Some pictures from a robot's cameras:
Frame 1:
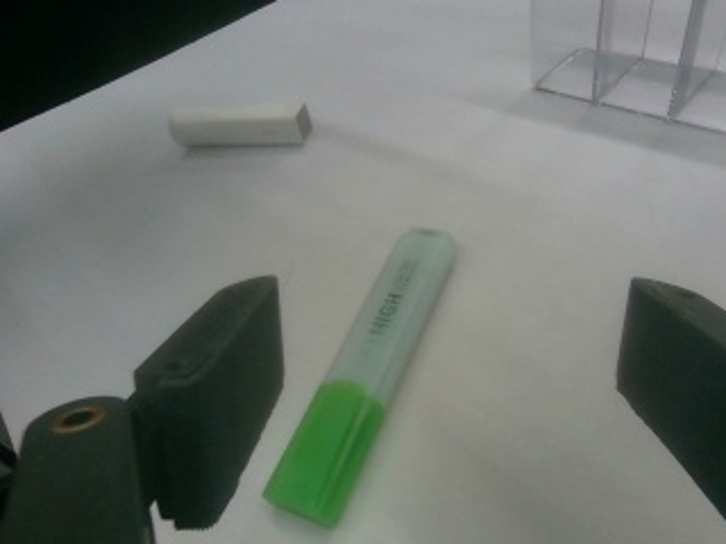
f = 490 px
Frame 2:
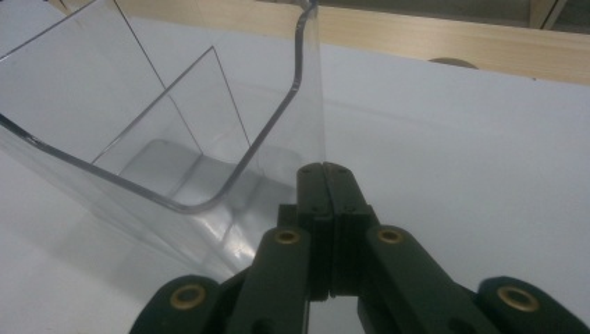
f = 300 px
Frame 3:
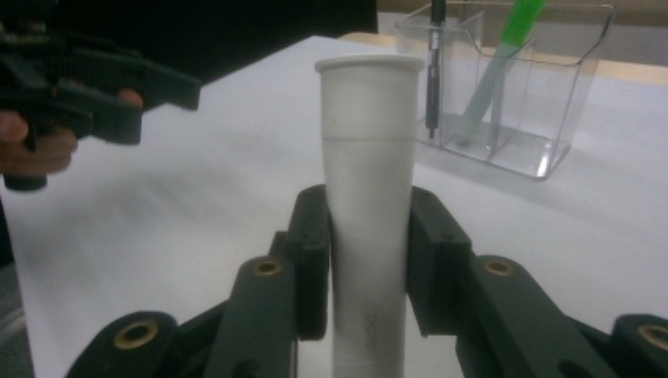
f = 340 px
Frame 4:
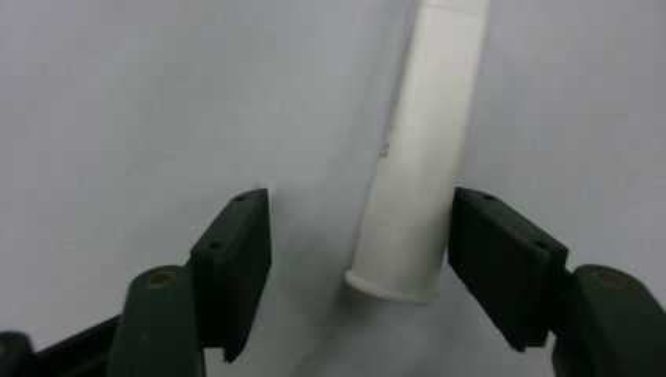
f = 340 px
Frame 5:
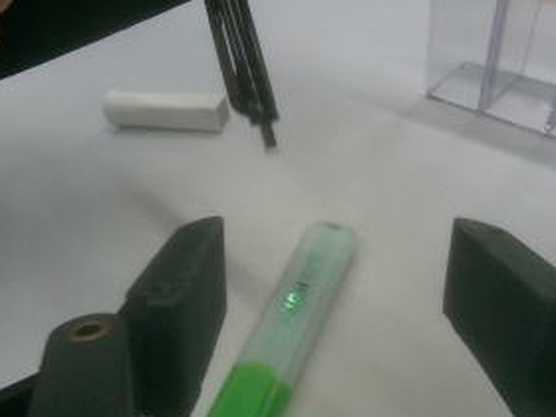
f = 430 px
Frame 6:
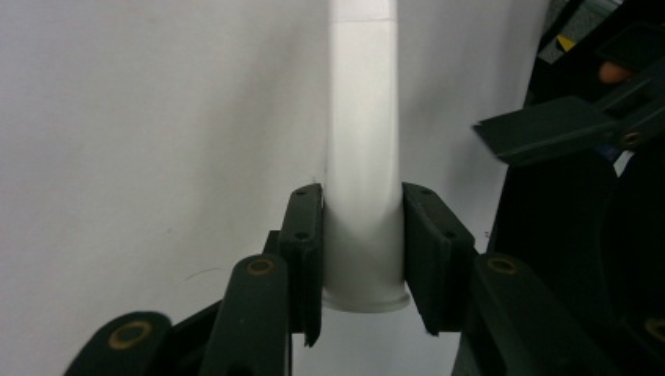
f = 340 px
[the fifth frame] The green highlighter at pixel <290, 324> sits 17.2 cm from the camera.
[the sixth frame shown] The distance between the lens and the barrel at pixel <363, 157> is 8.0 cm.
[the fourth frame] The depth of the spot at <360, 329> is 11.0 cm.
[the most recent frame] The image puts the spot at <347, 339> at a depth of 15.2 cm.
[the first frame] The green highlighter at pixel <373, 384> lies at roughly 16.5 cm from the camera.
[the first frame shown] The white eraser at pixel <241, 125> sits 31.0 cm from the camera.
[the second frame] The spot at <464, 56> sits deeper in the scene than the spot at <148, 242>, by 9.2 cm.
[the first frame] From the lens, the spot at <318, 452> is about 15.3 cm away.
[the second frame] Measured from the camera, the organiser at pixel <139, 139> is 20.1 cm away.
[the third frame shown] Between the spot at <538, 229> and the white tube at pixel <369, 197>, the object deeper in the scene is the spot at <538, 229>.
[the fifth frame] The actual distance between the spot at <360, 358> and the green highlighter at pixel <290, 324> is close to 3.1 cm.
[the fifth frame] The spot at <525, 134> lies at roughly 25.3 cm from the camera.
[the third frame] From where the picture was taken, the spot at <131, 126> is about 18.4 cm away.
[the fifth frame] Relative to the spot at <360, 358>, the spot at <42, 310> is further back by 4.5 cm.
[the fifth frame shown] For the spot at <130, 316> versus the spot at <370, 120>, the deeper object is the spot at <370, 120>.
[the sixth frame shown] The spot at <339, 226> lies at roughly 8.1 cm from the camera.
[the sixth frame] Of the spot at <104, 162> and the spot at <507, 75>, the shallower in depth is the spot at <104, 162>.
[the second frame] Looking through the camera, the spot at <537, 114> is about 17.6 cm away.
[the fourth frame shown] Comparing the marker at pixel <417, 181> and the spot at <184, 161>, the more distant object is the spot at <184, 161>.
